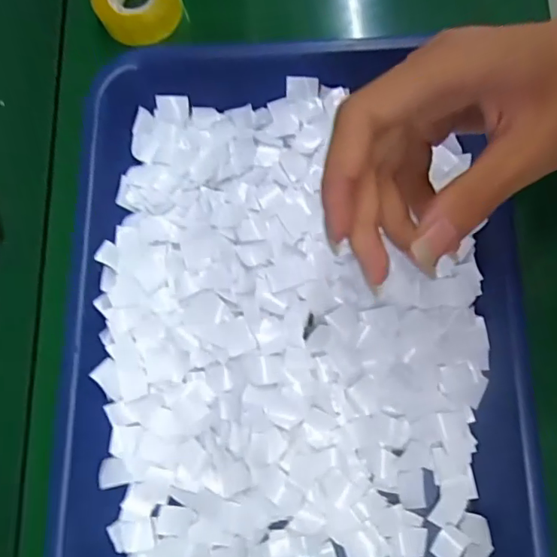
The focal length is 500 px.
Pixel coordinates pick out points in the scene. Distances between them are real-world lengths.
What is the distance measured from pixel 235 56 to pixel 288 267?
0.14 metres

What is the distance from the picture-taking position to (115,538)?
283 millimetres

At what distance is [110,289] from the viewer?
11.91 inches

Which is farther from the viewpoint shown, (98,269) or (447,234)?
(98,269)

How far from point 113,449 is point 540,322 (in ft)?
0.86

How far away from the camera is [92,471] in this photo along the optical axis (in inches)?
11.26

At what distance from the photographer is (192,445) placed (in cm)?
28.9

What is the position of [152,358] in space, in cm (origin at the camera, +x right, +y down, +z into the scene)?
(-7.1, 4.5, 29.4)

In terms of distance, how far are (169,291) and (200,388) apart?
5.9 centimetres

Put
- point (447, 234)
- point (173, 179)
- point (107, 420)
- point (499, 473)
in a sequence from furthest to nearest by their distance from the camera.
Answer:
point (173, 179), point (107, 420), point (499, 473), point (447, 234)

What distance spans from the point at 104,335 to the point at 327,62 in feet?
0.70

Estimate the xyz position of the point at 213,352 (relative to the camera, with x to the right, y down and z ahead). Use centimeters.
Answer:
(-3.6, 4.2, 28.9)

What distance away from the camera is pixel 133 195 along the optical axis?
0.32 meters

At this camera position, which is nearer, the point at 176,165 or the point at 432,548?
the point at 432,548

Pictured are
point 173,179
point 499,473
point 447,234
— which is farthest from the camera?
point 173,179

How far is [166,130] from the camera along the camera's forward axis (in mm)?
336

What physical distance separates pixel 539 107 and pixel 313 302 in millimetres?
151

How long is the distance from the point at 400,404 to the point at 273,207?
13.4 centimetres

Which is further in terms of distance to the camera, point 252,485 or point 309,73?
point 309,73

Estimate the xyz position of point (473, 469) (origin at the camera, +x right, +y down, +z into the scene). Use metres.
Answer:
(0.109, 0.107, 0.272)

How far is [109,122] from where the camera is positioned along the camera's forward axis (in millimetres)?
345

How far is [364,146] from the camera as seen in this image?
0.586ft

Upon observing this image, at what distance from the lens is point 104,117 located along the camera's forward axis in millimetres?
342
